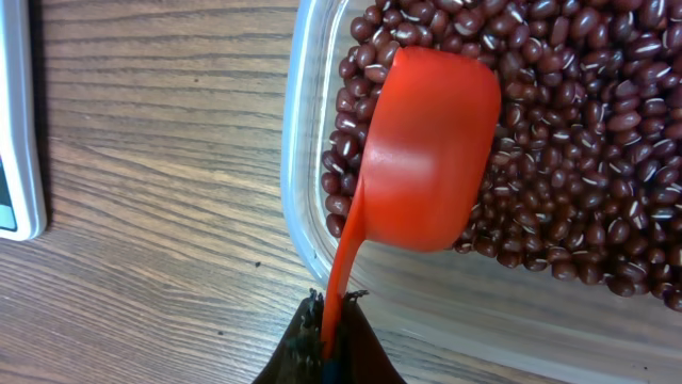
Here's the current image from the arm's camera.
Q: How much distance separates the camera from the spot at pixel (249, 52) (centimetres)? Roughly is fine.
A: Approximately 17 centimetres
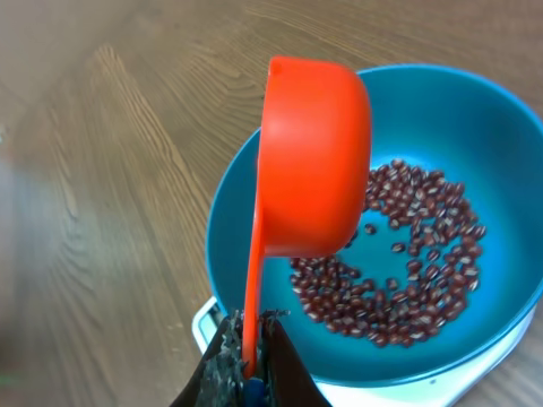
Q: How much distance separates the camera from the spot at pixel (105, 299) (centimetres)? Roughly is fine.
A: Approximately 37 centimetres
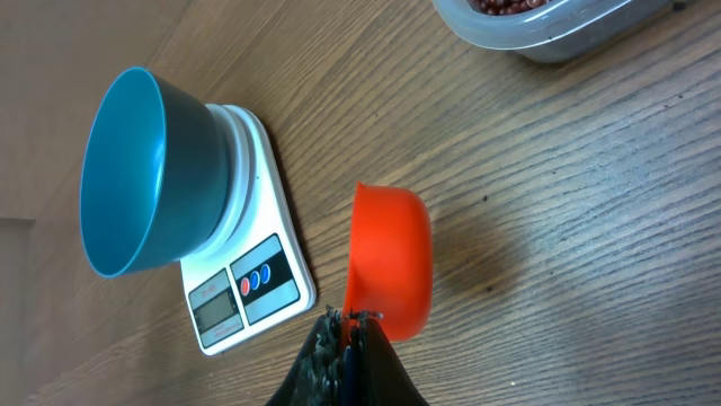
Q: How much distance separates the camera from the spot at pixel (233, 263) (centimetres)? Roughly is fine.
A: Approximately 31 centimetres
